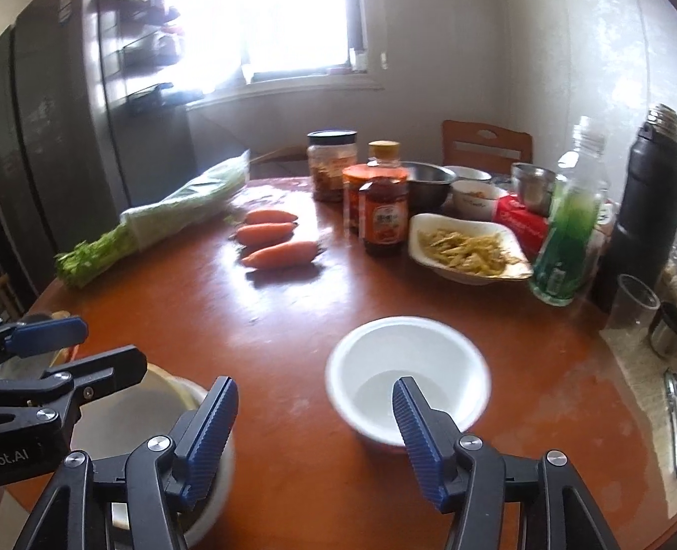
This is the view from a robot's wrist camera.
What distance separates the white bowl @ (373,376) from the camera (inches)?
9.6 inches.
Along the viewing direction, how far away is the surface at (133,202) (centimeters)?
91.7 centimeters.
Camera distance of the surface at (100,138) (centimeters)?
69.2 centimeters.
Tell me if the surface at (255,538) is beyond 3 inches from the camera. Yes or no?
Yes.
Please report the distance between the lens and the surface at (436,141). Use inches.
51.7 inches.
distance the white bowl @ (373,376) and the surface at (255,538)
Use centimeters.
15.8 centimeters.
